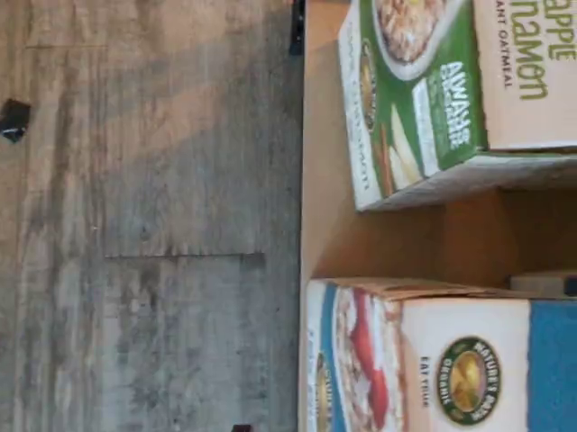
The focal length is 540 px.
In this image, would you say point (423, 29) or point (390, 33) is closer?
point (423, 29)

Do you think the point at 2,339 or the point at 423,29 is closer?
the point at 423,29

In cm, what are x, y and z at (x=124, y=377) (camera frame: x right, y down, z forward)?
(-13.8, 12.2, 43.9)

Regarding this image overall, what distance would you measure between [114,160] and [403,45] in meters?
0.295

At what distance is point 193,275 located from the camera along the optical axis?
1.473 feet

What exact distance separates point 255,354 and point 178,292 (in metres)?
0.081

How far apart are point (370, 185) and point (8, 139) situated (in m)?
0.314

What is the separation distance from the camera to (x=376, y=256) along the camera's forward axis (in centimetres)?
37.8

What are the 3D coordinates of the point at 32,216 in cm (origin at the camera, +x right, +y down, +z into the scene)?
(-21.5, -0.8, 44.8)

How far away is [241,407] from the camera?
17.44 inches

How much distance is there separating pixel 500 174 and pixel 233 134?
283 mm

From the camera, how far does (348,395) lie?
242 millimetres

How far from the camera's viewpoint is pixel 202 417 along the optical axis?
0.440 meters

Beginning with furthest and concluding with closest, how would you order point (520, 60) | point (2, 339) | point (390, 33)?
point (2, 339), point (390, 33), point (520, 60)

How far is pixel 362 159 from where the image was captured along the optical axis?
1.083ft

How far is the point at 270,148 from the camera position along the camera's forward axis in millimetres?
461

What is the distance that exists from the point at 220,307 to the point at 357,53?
23.4cm

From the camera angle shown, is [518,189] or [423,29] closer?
[423,29]

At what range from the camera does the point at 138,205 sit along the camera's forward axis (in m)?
0.451

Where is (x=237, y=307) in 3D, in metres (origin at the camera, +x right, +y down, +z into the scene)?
(-0.049, 0.067, 0.449)

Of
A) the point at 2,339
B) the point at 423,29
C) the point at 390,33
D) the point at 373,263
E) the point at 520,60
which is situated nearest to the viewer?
the point at 520,60

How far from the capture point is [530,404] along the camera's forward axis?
17.7 centimetres

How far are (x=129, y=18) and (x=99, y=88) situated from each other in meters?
0.066
